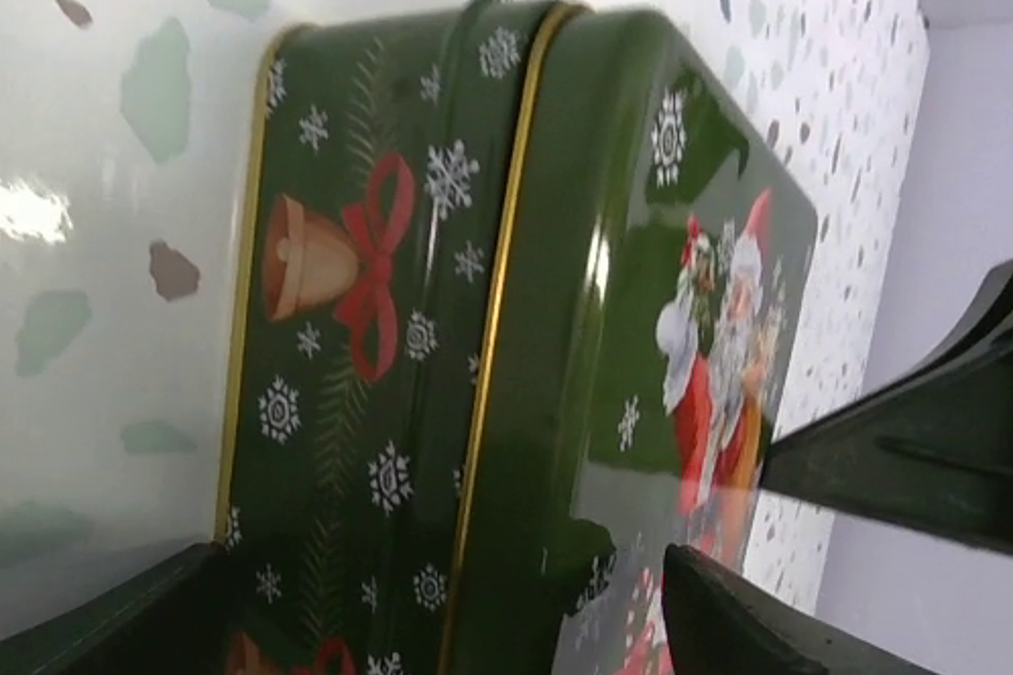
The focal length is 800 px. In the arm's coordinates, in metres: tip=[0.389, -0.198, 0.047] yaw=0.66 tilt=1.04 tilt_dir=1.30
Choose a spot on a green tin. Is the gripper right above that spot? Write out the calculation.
Green tin: pixel (521, 291)
Going straight down, the gripper lands at: (443, 562)
Offset right in the picture ~ -0.012 m (as if seen from straight overhead; perspective puts the point's pixel right of the landing spot)
Offset up in the picture ~ 0.053 m
Picture right, in the arm's axes = (cos(yaw), sin(yaw)) = (cos(0.66), sin(0.66)) = (0.790, 0.613)
Picture up, in the arm's axes = (-sin(yaw), cos(yaw)) = (-0.613, 0.790)
Move = offset right * picture right + offset up * picture up = -0.012 * (0.790, 0.613) + 0.053 * (-0.613, 0.790) = (-0.042, 0.035) m
Target = tip + move = (0.389, -0.198) + (-0.042, 0.035) = (0.347, -0.163) m
Length of the move = sqrt((-0.042)**2 + 0.035**2) = 0.055 m
Lined up (within 0.02 m)? 0.055 >= 0.02, so no
